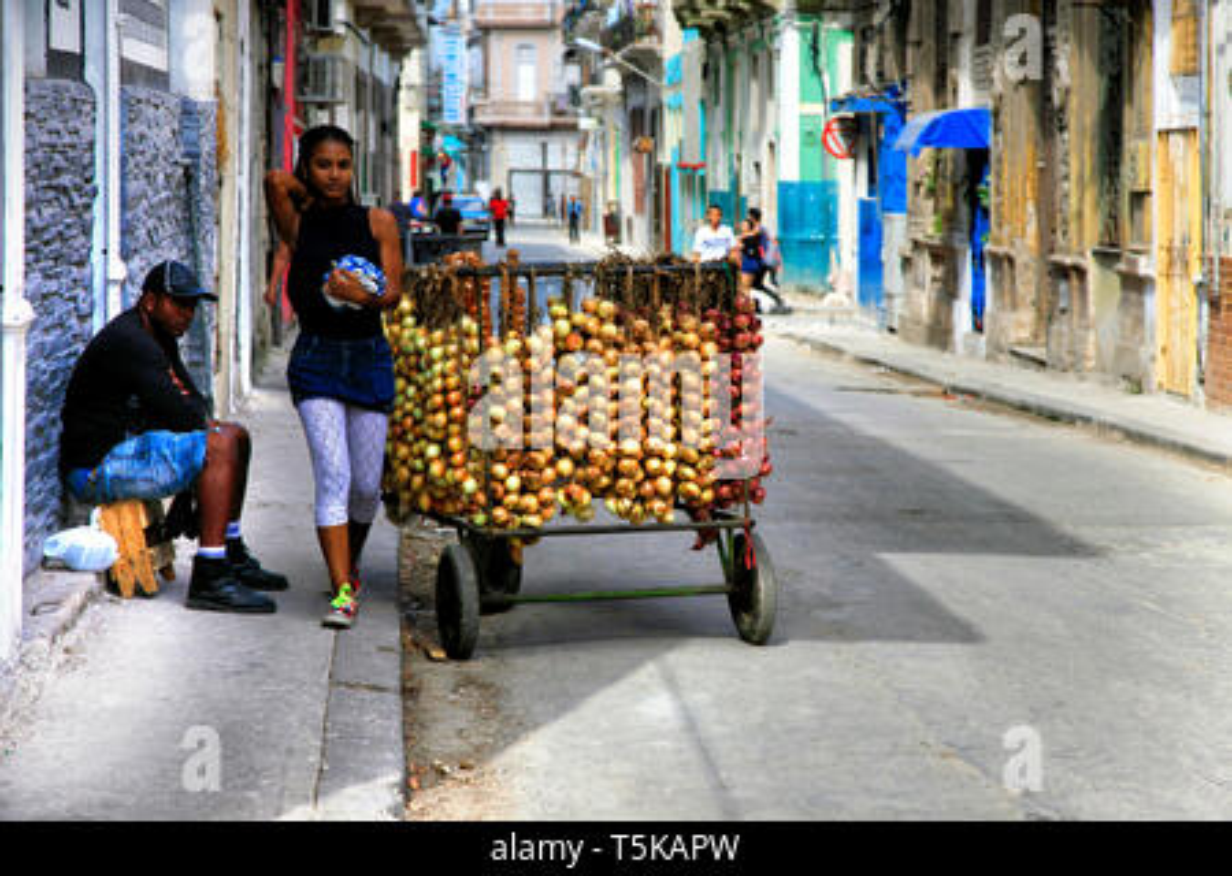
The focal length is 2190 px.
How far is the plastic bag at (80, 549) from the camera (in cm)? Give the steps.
Opposite edges: (42, 549), (117, 549)
Actual size ≈ 28.2 cm
Size in the image = 117 − 42 = 75 px
Depth = focal length × actual size ÷ size in the image = 2190 × 28.2 ÷ 75 = 823.4 cm
